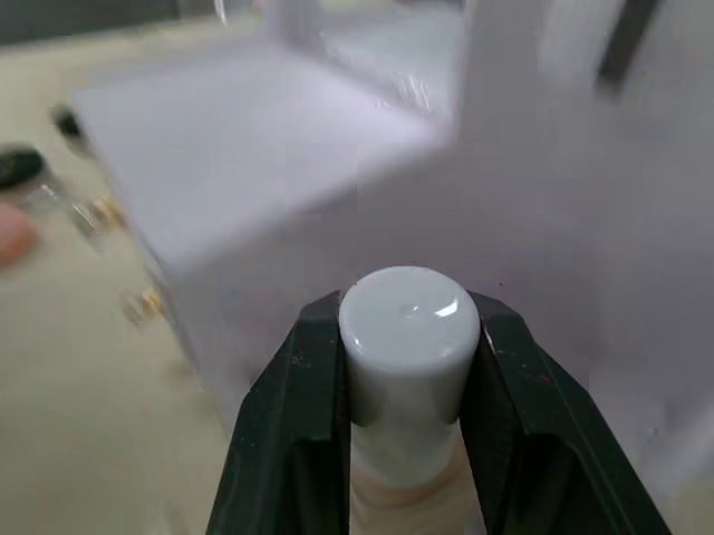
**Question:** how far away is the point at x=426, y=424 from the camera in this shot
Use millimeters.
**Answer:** Approximately 79 mm.

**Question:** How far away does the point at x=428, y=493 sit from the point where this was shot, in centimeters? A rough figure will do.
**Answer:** 10 cm from the camera.

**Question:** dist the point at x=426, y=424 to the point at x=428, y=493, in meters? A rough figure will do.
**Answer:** Close to 0.03 m.

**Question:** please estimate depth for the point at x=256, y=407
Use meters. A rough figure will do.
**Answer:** Depth: 0.06 m.

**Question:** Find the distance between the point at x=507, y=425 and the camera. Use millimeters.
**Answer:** Depth: 62 mm.

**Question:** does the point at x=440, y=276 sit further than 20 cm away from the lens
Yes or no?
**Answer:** no

